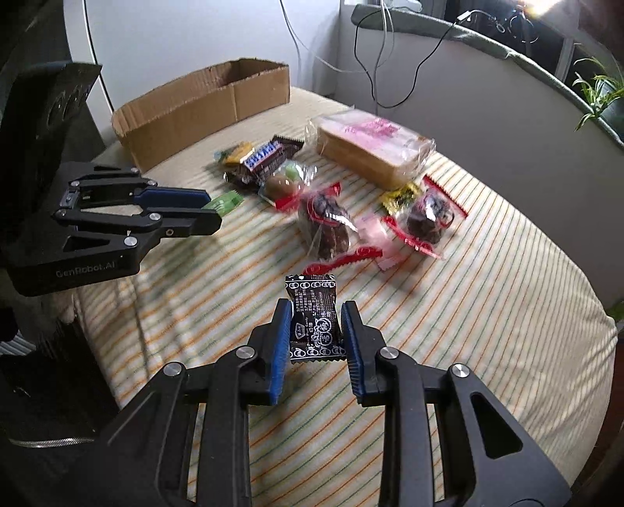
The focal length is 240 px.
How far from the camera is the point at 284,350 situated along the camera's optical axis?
86 mm

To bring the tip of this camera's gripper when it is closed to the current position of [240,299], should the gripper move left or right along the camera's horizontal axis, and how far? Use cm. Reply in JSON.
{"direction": "left", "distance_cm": 5.1}

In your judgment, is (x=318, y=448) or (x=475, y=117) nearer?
(x=318, y=448)

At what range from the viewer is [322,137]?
0.23m

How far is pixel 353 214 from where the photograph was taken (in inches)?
7.90

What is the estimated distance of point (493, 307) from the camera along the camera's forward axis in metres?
0.15

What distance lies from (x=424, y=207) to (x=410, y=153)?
0.221ft

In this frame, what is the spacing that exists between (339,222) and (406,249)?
0.216 ft

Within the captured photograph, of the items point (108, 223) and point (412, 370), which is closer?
point (412, 370)

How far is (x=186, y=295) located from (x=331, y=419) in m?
0.13

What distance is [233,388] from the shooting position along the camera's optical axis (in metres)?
0.06

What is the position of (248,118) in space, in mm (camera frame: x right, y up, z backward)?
(-92, 182, -300)

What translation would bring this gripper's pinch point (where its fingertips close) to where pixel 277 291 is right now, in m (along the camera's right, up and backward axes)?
(-0.025, 0.006, -0.031)

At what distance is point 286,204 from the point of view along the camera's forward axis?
0.657 feet

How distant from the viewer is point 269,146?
0.741 feet

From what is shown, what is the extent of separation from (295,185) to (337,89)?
2.080 feet

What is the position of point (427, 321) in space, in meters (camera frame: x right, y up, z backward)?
(0.079, -0.052, -0.148)

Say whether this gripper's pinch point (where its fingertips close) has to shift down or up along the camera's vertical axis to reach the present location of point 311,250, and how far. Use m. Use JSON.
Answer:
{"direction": "up", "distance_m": 0.033}

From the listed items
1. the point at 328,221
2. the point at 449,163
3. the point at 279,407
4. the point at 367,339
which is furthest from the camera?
the point at 449,163

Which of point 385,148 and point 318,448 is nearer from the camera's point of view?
point 318,448

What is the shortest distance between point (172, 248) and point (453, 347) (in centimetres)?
22.7

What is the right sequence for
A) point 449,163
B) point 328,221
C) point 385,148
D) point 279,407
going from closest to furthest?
point 279,407 < point 328,221 < point 385,148 < point 449,163

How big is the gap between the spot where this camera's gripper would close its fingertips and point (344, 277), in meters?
0.05

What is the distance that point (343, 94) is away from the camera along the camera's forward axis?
2.118ft

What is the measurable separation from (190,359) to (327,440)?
0.324 ft

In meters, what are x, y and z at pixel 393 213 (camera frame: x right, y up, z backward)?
(0.068, 0.028, -0.196)

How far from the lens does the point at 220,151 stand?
0.23m
